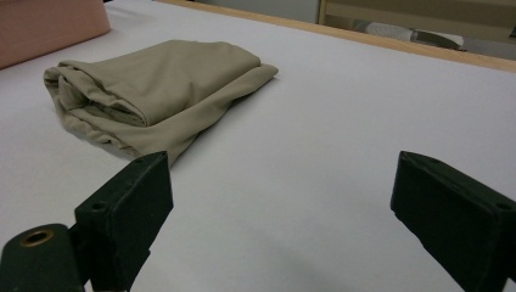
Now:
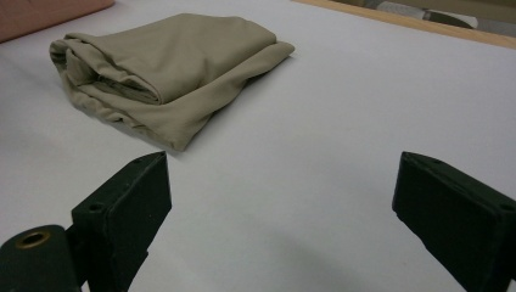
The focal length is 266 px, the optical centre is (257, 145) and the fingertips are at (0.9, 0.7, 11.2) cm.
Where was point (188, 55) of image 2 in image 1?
[174, 79]
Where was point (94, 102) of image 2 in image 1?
[84, 125]
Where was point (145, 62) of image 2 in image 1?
[133, 87]
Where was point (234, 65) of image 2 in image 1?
[219, 87]
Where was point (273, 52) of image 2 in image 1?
[257, 75]
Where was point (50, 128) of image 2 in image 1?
[41, 151]
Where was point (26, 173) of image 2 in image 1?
[15, 194]
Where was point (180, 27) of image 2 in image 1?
[169, 53]
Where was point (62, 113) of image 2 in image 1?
[54, 136]
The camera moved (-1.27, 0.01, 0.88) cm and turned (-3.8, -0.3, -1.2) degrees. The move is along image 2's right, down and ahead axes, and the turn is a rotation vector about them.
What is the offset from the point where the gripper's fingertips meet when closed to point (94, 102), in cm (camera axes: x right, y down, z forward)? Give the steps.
Match in image 1: (84, 125)
Lens distortion: small
With the camera's turn undone = (84, 125) rotated by (3.8, 0.3, 1.2) degrees = (85, 104)
Shift in x = 85 - 94 = -9 px, too small to triangulate
Depth: about 21.8 cm
Right of the camera: about -13.5 cm
Down from the camera: about -3.6 cm
From the fingertips = (right, down, depth) - fingertips = (-13.5, -3.6, 21.8) - (0.9, 0.7, 11.2) = (-14.4, -4.3, 10.6) cm
Would closing now pinch that exact spot? no
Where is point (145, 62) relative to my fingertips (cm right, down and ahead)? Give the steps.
Match in image 1: (133, 87)
Lens distortion: small
With the camera's turn undone = (133, 87) rotated by (3.8, 0.3, 1.2) degrees = (134, 66)
Shift in x = 134 - 145 = -11 px
Pixels from centre = 134 - 257 = -123 px
Depth = (focal length * move right - pixels from centre * move ahead) / shift = (266 * (-1.27) - (-123) * 0.88) / (-11) = (-337.82 - (-108.24)) / (-11) = -229.58 / (-11) = 20.9 cm
Right of the camera = (x - centre x) * depth / focal length = (145 - 257) * 20.9 / 266 = -8.8 cm
Down from the camera = (y - centre y) * depth / focal length = (62 - 145) * 20.9 / 266 = -6.5 cm
From the fingertips = (right, down, depth) - fingertips = (-8.8, -6.5, 20.9) - (0.9, 0.7, 11.2) = (-9.7, -7.2, 9.7) cm
Would closing now pinch that exact spot? no
